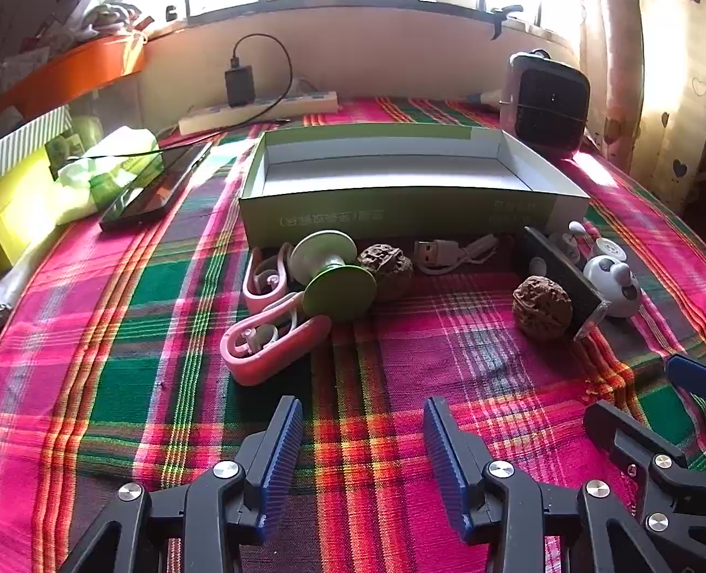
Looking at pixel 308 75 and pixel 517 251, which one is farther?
pixel 308 75

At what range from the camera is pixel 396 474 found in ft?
0.341

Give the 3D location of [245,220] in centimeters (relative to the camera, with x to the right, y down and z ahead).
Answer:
(-6.1, -3.9, 18.2)

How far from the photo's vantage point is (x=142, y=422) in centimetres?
11.7

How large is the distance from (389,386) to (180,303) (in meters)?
0.123

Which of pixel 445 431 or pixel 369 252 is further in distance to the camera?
pixel 369 252

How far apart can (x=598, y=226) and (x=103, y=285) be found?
15.61 inches

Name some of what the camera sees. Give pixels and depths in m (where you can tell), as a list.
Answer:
- phone (155,188): 0.284 m
- open green-and-white box (406,190): 0.183 m
- green-and-white spool (332,280): 0.139 m
- charger (239,86): 0.438 m
- white USB cable (450,252)

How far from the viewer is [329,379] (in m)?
0.135

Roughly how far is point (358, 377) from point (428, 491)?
55 millimetres

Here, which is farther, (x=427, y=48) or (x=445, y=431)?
(x=427, y=48)

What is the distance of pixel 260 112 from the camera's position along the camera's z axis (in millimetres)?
453

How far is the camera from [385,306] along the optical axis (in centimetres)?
16.5

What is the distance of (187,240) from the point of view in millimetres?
216

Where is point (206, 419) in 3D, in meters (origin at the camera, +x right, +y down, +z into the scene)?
(-0.061, 0.053, 0.120)

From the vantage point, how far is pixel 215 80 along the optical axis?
50.1cm

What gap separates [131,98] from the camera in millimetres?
438

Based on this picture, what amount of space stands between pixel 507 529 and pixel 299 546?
7.1cm
